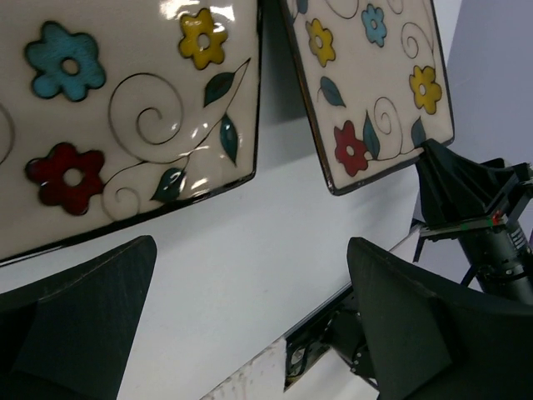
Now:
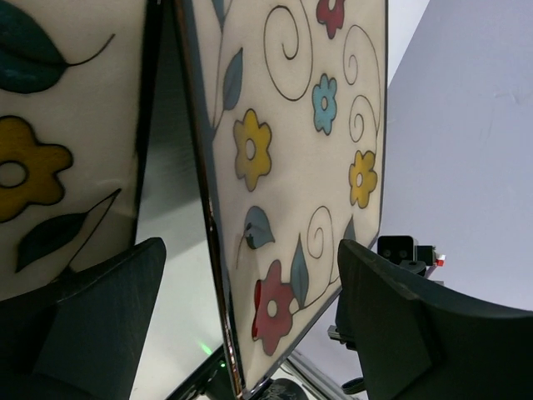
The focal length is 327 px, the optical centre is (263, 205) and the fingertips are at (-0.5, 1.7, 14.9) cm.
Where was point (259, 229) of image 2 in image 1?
[332, 93]
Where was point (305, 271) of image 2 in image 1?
[375, 138]
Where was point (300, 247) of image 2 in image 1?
[368, 120]
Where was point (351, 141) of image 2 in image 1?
[406, 56]
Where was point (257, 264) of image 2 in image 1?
[334, 116]
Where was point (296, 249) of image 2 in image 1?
[366, 120]
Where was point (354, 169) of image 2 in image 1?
[414, 79]
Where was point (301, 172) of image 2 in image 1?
[361, 67]
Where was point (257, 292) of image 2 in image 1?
[336, 135]
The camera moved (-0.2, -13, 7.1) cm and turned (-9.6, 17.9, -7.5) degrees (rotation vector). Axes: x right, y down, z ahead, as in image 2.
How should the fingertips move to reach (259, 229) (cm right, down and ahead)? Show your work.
In image 1: (332, 93)
Lens distortion: small
Without the rotation = (332, 93) rotated by (9.6, -17.9, 7.5) degrees = (248, 35)
Disparity in y = 35 − 229 = -194 px
Pixels from centre = 35 − 205 = -170 px
Depth = (focal length × move down − pixels from centre × move ahead) ÷ disparity = (327 × (-13) − (-170) × 7.1) ÷ (-194) = (-4251 − (-1207)) ÷ (-194) = -3044 ÷ (-194) = 15.7 cm
Right of the camera = (x − centre x) × depth ÷ focal length = (259 − 263) × 15.7 ÷ 327 = -0.2 cm
Down from the camera = (y − centre y) × depth ÷ focal length = (229 − 205) × 15.7 ÷ 327 = 1.2 cm
From the fingertips = (right, down, depth) − fingertips = (-0.2, 1.2, 15.7) − (-0.5, 1.7, 14.9) = (0.3, -0.5, 0.8) cm
Would closing now pinch that exact spot? maybe
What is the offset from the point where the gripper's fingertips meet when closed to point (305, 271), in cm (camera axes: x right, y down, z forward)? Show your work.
In image 1: (375, 138)
Lens distortion: small
Without the rotation = (375, 138) rotated by (9.6, -17.9, 7.5) degrees = (282, 93)
Disparity in y = 93 − 271 = -178 px
Pixels from centre = 93 − 205 = -112 px
Depth = (focal length × move down − pixels from centre × move ahead) ÷ disparity = (327 × (-13) − (-112) × 7.1) ÷ (-178) = (-4251 − (-795.2)) ÷ (-178) = -3455.8 ÷ (-178) = 19.4 cm
Right of the camera = (x − centre x) × depth ÷ focal length = (305 − 263) × 19.4 ÷ 327 = 2.5 cm
Down from the camera = (y − centre y) × depth ÷ focal length = (271 − 205) × 19.4 ÷ 327 = 3.9 cm
From the fingertips = (right, down, depth) − fingertips = (2.5, 3.9, 19.4) − (-0.5, 1.7, 14.9) = (3.0, 2.2, 4.5) cm
Would closing now pinch that exact spot? no
